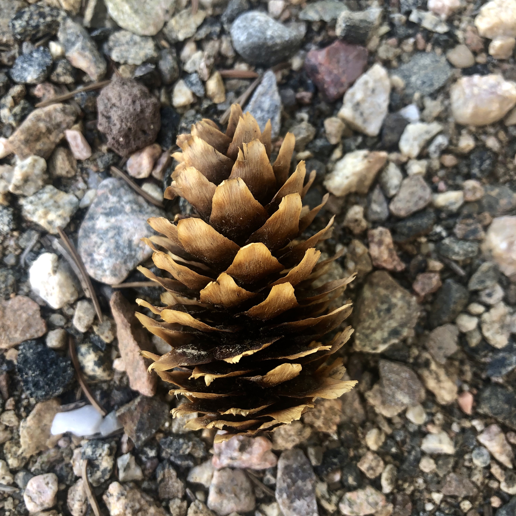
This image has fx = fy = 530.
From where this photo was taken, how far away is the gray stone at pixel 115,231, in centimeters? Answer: 9.1 centimeters
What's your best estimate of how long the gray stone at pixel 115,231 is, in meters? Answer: 0.017 meters
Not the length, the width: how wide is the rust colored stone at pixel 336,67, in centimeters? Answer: 1.1 centimeters
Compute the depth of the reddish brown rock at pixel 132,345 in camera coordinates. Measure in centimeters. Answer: 8.9 centimeters
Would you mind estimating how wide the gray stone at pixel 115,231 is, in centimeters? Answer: 1.2 centimeters
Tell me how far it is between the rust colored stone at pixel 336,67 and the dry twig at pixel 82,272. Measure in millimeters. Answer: 58 millimeters
